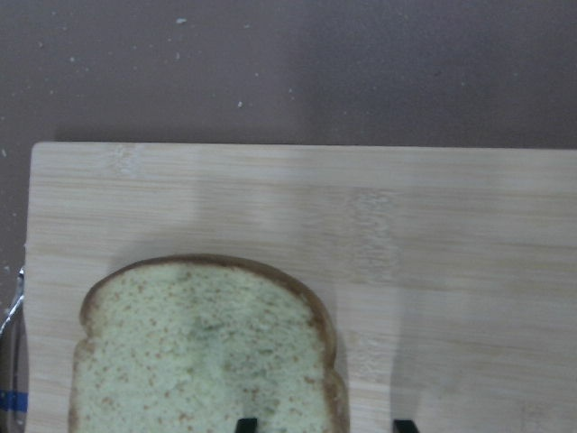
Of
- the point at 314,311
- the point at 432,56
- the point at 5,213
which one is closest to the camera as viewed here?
the point at 314,311

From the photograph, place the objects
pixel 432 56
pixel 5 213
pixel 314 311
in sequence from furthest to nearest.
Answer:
pixel 5 213 > pixel 432 56 > pixel 314 311

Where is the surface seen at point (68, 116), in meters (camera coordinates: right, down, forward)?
(-0.113, -0.051, 0.214)

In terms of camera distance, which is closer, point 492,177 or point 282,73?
point 492,177

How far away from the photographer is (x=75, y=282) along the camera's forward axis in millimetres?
193

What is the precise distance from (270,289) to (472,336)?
3.13 inches

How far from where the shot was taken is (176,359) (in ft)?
0.530

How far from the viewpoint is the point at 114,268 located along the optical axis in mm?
189

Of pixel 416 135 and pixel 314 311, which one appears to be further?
pixel 416 135

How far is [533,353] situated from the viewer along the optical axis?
155 mm

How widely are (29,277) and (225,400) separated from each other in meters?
0.115

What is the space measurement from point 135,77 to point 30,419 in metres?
0.173

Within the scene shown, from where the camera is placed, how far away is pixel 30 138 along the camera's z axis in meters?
0.218

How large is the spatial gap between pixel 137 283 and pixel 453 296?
0.124 metres

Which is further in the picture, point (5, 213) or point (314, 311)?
point (5, 213)

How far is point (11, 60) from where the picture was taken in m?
0.222

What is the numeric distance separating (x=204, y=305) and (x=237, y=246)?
0.097 feet

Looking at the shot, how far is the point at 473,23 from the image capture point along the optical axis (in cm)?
17.5

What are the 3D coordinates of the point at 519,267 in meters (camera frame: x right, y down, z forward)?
(0.087, 0.020, 0.157)

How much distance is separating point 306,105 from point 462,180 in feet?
0.246

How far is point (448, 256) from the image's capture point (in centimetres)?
16.2

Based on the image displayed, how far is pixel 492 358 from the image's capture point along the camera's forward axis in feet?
0.519

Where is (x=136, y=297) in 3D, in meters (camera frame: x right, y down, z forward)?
(-0.061, 0.033, 0.166)
